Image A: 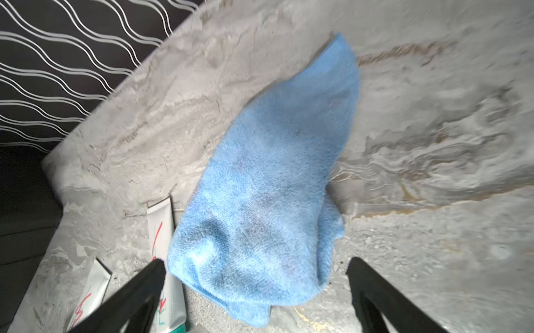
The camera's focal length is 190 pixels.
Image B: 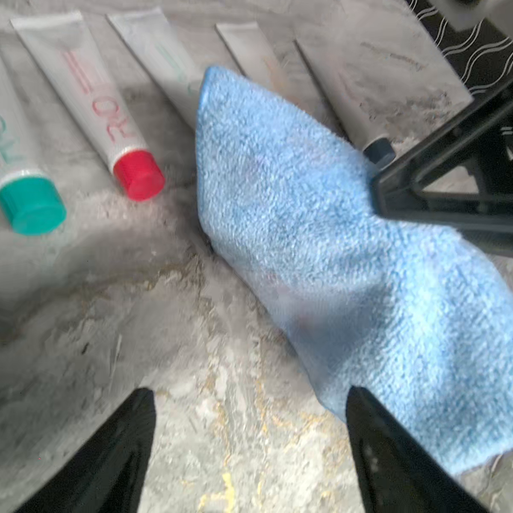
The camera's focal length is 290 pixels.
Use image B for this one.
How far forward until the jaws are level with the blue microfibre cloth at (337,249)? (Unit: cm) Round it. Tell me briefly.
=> 6cm in the pointing direction.
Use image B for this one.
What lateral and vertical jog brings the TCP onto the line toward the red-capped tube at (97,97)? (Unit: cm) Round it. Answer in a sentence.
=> It needs 11cm left and 9cm up.
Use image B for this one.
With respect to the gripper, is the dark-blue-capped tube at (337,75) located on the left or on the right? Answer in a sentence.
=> I'm going with right.
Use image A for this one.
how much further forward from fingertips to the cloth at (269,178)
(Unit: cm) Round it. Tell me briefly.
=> 9cm ahead.
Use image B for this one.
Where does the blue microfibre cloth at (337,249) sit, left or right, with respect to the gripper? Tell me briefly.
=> Right.
